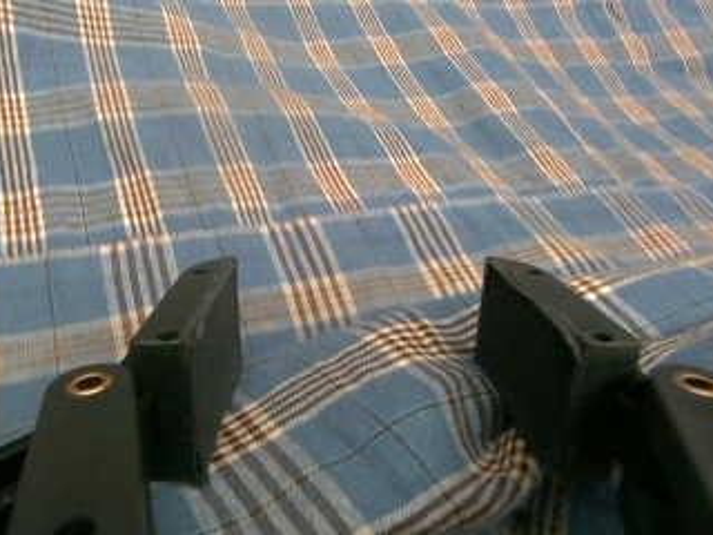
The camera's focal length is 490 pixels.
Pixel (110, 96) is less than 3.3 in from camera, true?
No
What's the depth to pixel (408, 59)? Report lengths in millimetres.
Roughly 236 mm.
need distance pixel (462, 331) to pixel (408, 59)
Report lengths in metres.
It comes to 0.161 m.
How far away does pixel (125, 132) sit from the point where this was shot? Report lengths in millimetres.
Maybe 157 mm.
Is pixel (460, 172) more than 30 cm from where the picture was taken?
No
